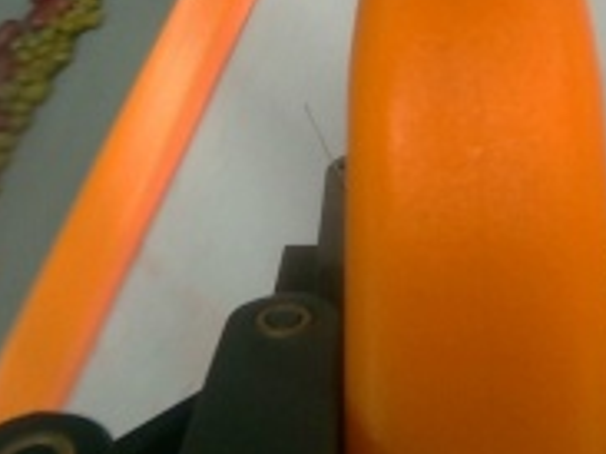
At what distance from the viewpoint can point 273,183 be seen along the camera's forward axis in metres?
0.171

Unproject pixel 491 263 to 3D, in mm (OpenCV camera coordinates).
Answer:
(17, 3, 65)

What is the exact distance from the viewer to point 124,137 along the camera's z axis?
0.594ft

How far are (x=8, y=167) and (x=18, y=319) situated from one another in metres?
0.041

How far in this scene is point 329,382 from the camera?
7.0 cm

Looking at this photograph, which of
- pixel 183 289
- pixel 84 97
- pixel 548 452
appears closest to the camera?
pixel 548 452

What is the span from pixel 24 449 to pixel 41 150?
5.39 inches

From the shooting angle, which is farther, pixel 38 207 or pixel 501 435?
pixel 38 207

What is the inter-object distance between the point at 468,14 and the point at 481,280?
0.087 ft

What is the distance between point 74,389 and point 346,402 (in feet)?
0.385

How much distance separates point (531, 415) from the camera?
0.063m

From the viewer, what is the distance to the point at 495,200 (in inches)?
2.60

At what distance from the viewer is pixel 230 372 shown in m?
0.073

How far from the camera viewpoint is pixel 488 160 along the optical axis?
0.067 metres

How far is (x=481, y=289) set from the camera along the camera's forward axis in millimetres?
65

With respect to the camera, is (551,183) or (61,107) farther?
(61,107)

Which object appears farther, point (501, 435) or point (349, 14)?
point (349, 14)

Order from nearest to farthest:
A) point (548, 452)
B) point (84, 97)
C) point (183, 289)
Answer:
point (548, 452) → point (183, 289) → point (84, 97)

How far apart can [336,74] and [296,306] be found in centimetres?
10.1

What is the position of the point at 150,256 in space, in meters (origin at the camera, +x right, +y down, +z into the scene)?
(-0.035, 0.007, 0.175)

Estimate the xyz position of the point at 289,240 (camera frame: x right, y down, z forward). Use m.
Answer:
(-0.003, 0.003, 0.166)

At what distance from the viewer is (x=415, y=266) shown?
67 millimetres

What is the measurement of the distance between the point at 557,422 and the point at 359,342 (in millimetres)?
19
